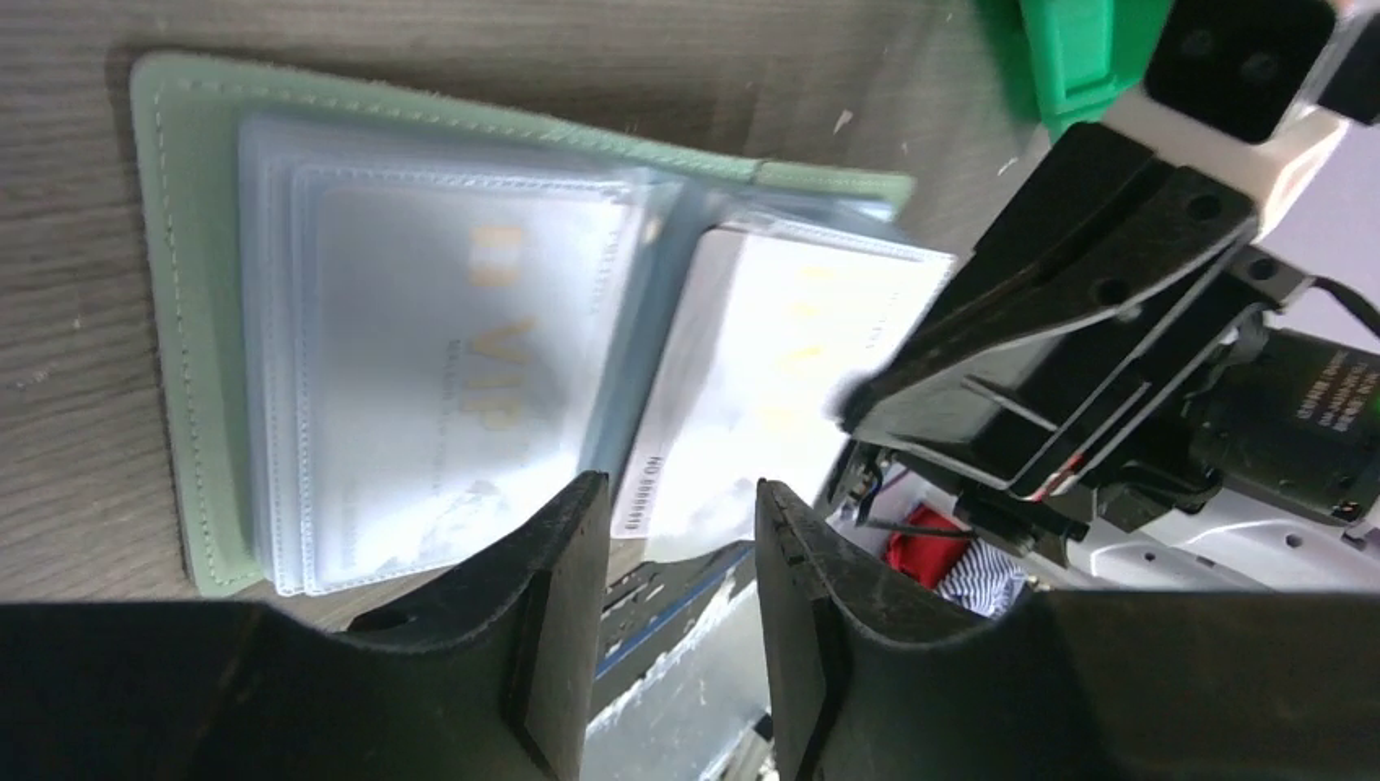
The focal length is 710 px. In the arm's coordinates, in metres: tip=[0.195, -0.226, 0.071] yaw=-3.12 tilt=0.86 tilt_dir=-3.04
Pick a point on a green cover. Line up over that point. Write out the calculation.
Green cover: pixel (194, 93)
Spot straight below the gripper: (535, 379)
Gap right in the image ≈ -0.037 m
Gap up in the image ≈ 0.079 m
Image right, in the arm's axes = (cos(yaw), sin(yaw)) = (cos(-3.12), sin(-3.12)) = (-1.000, -0.022)
Image up, in the arm's axes = (-sin(yaw), cos(yaw)) = (0.022, -1.000)
Move = gap right × image right + gap up × image up = -0.037 × (-1.000, -0.022) + 0.079 × (0.022, -1.000) = (0.039, -0.078) m
Goal = tip + move = (0.195, -0.226) + (0.039, -0.078) = (0.234, -0.304) m
Length of the move = √(0.039² + (-0.078)²) = 0.087 m
Lined up already (within 0.02 m)? 0.087 ≥ 0.02, so no
